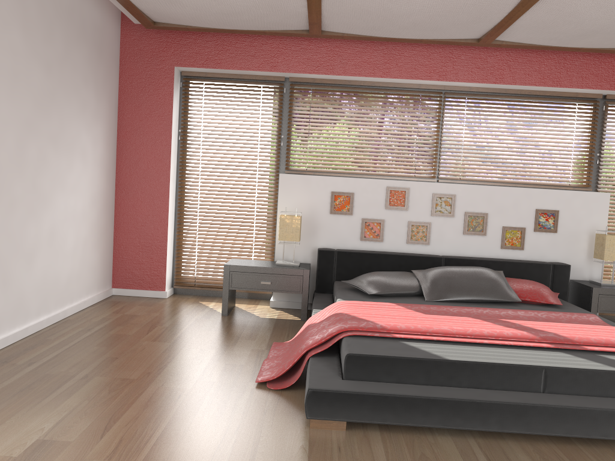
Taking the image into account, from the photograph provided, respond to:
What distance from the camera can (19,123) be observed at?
3.28 metres

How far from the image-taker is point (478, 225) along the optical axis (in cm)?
470

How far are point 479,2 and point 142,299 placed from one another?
360 centimetres

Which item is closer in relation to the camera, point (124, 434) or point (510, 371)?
point (124, 434)

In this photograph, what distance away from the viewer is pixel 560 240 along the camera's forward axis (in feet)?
15.4

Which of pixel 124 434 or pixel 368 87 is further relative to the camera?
pixel 368 87

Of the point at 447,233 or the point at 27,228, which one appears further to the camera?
the point at 447,233

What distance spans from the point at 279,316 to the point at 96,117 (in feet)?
7.30

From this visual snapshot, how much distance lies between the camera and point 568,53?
468 cm

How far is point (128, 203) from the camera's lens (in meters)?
4.86

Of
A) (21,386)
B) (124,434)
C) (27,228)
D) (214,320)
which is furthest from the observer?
(214,320)

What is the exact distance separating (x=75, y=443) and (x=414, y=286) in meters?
2.62

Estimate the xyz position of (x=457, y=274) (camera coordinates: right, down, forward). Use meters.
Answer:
(1.13, 0.33, 4.01)

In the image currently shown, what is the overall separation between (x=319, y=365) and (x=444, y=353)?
2.01 feet

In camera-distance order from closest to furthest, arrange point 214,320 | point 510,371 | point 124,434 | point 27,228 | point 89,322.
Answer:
point 124,434 < point 510,371 < point 27,228 < point 89,322 < point 214,320

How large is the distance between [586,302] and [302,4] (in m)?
3.24

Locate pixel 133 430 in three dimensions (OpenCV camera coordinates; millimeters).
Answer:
(-733, 844, 2245)

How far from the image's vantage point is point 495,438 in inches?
93.6

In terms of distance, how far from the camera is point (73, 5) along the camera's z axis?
387 cm

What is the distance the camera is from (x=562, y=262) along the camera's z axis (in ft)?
15.4

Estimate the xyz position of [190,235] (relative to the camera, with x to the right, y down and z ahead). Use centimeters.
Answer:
(-112, 5, 507)

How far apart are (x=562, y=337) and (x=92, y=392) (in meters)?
2.44

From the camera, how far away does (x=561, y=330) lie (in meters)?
2.98
